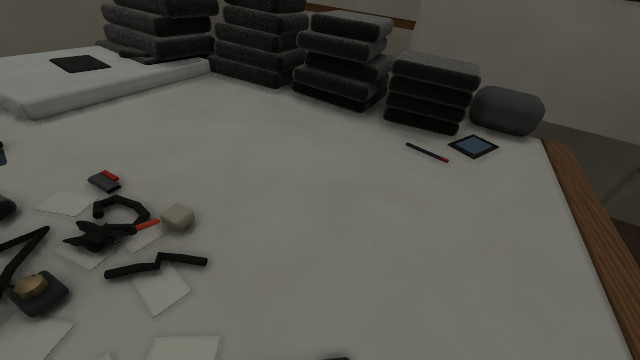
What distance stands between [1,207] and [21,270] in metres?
0.187

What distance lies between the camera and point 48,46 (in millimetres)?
1925

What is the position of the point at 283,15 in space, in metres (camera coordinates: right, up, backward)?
(-0.186, 0.840, -1.307)

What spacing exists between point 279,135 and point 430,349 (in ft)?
2.742

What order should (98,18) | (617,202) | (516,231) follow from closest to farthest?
(516,231), (617,202), (98,18)

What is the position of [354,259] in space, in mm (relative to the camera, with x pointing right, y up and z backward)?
(83, -191, -614)

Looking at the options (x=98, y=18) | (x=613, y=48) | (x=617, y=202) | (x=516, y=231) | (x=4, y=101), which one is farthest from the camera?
(x=98, y=18)

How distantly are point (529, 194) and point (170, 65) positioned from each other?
67.22 inches

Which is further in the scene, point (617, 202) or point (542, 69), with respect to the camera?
point (617, 202)

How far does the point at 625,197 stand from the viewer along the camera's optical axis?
6.146 ft

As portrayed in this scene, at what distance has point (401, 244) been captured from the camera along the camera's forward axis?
66.5 cm

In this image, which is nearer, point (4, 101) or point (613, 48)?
point (4, 101)

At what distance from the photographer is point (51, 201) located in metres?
0.649

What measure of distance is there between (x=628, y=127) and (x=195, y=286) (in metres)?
2.096

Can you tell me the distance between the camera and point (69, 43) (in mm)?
2021

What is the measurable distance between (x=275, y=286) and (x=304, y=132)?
688 millimetres

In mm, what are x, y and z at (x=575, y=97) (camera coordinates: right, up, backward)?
(1370, 442, -1372)

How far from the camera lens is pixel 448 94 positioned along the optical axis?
1.053 metres

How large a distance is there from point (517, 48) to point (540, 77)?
205 millimetres

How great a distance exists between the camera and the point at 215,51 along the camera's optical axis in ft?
4.836

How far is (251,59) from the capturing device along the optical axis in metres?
1.395

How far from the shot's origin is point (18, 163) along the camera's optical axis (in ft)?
2.458

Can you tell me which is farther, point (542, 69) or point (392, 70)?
point (542, 69)
